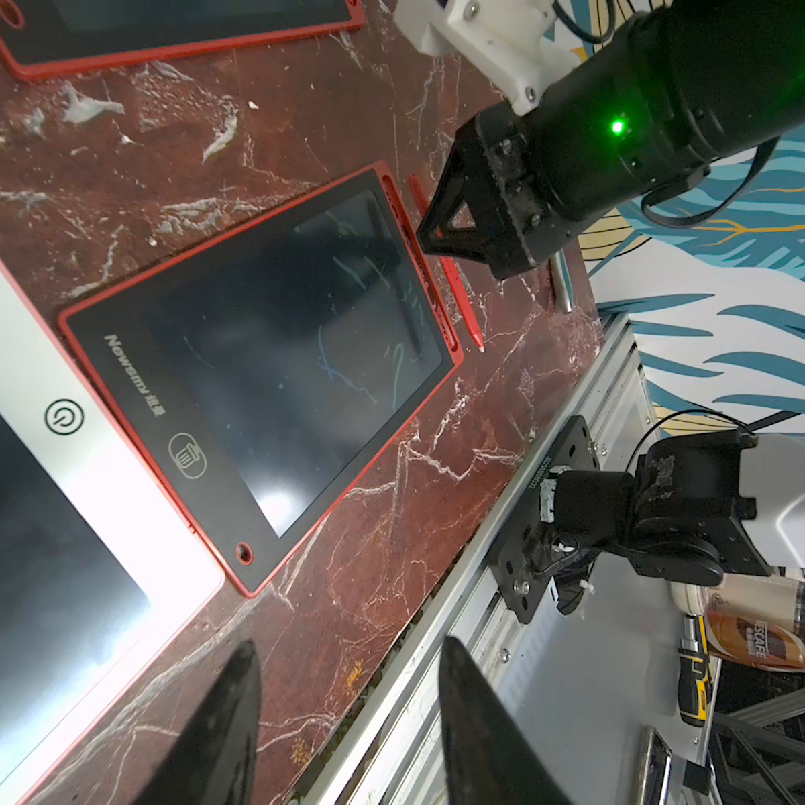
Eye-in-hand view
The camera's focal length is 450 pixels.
Q: Tell me the distance from the viewpoint to the stylus.
A: 32.4 cm
Q: What vertical jog, in the end effector's frame, puts the fingertips in line with the stylus?
A: up: 7.5 cm
